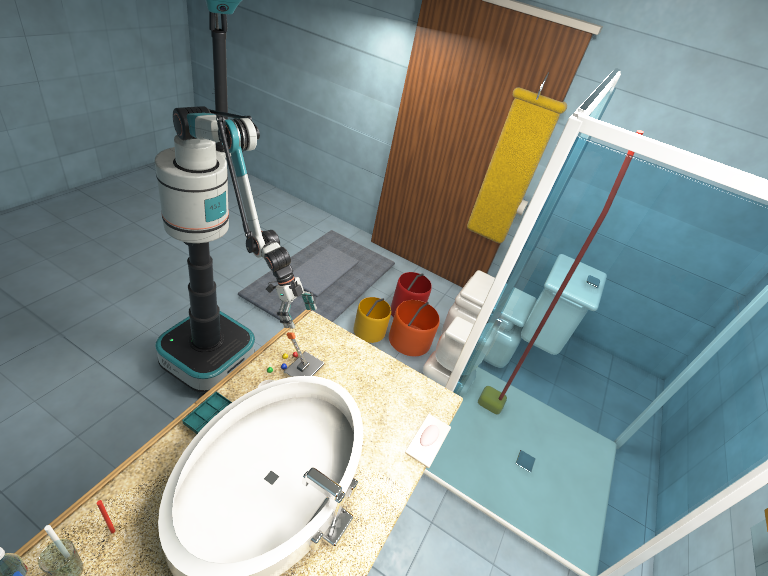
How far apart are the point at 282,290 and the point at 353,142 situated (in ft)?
8.451

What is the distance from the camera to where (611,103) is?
2764 mm

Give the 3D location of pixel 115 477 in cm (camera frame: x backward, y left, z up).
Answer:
(-133.6, 80.8, -57.0)

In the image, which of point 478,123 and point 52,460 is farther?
point 478,123

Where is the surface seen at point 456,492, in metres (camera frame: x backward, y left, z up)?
(-2.423, -0.396, -1.116)

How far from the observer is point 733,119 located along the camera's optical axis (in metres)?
2.512

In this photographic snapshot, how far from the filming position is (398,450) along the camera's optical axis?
1583 mm

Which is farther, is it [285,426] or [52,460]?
[52,460]

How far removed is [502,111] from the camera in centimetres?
300.2

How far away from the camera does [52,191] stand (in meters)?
3.741

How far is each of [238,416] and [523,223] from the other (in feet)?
3.808

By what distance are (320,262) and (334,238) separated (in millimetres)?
424

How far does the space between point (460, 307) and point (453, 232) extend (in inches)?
30.95

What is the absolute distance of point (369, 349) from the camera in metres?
1.920

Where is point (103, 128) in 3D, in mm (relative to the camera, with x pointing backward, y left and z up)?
(-3868, 2444, 1390)

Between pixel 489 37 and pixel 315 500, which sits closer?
pixel 315 500

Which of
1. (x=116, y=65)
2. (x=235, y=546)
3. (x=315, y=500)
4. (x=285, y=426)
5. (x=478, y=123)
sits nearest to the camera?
(x=235, y=546)

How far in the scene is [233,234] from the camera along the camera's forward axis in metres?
3.826

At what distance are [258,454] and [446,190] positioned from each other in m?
2.588

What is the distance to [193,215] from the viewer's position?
1949 millimetres

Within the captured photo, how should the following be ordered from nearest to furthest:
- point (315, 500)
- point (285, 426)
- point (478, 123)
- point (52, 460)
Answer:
point (315, 500) < point (285, 426) < point (52, 460) < point (478, 123)

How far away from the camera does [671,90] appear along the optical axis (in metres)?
2.587

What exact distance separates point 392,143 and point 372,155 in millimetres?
321
